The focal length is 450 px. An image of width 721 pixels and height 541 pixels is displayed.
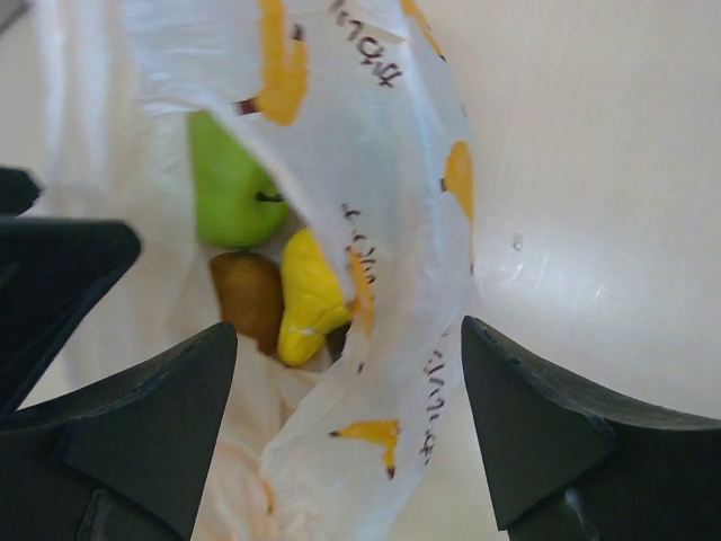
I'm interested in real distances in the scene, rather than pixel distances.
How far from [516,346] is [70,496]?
99mm

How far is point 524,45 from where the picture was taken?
299 millimetres

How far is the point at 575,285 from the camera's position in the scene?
0.955 feet

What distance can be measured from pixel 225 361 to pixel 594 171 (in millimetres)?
266

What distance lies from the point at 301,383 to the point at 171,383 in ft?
0.60

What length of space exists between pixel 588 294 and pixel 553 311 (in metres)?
0.03

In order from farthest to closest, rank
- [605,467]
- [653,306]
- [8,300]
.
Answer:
[653,306], [8,300], [605,467]

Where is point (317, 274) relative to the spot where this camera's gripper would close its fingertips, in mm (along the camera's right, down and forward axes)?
(-20, -19, 99)

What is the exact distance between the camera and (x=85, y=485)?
0.226 ft

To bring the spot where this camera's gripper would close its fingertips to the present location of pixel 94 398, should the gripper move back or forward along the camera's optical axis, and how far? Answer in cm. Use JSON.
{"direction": "back", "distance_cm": 6.5}

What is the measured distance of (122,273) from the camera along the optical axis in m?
0.14

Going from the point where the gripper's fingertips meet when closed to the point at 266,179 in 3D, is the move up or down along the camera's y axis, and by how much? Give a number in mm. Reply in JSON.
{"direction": "up", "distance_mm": 74}

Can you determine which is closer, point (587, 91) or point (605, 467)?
point (605, 467)

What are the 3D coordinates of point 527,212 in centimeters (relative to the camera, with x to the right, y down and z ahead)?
(11.0, -4.1, 29.5)

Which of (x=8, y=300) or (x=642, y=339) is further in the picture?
(x=642, y=339)

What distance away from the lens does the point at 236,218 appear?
0.26 metres

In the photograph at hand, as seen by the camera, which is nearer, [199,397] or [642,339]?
[199,397]

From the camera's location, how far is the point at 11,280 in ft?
0.36

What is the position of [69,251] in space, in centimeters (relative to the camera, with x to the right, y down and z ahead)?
(-8.0, -0.6, 12.1)

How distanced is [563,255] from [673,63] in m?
0.14

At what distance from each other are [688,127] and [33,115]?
18.20 inches

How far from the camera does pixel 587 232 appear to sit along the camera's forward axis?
291 millimetres

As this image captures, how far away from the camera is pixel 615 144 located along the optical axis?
0.955 feet

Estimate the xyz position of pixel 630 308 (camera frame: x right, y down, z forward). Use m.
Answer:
(0.174, 0.022, 0.287)

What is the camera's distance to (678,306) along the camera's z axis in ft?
0.93

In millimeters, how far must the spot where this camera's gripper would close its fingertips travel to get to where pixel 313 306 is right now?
106

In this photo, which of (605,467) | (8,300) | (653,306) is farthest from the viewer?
(653,306)
